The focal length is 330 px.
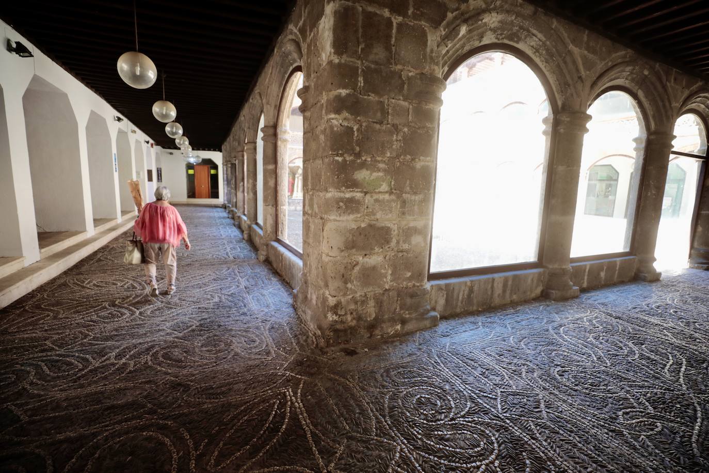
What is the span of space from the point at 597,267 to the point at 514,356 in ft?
10.1

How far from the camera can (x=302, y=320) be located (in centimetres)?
327

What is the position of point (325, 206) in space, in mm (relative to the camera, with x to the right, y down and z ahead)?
(-235, -243, 2695)

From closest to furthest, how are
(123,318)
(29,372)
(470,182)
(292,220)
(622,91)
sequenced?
(29,372) → (123,318) → (622,91) → (292,220) → (470,182)

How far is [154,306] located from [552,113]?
17.0ft

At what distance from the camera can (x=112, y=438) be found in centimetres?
173

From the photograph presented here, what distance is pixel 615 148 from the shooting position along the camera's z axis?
46.1ft

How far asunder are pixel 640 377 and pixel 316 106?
3.33 m

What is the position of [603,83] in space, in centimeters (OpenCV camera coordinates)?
(327, -200, 430)

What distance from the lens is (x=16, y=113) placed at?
13.9 feet

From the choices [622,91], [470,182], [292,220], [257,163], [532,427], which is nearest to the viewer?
[532,427]

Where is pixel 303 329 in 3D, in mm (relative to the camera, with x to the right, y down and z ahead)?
(-480, 874, 3104)

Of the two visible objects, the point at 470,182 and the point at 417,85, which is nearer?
the point at 417,85

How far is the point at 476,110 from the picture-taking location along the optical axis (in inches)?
616

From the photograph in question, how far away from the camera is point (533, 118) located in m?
14.0

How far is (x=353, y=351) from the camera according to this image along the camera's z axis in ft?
8.91

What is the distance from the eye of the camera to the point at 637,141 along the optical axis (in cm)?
534

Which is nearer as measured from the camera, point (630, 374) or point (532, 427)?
point (532, 427)

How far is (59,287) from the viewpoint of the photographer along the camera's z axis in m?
4.09

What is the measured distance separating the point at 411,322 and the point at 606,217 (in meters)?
17.3

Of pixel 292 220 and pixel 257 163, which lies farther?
pixel 292 220

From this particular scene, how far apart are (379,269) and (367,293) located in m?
0.23

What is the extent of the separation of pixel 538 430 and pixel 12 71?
6755 mm
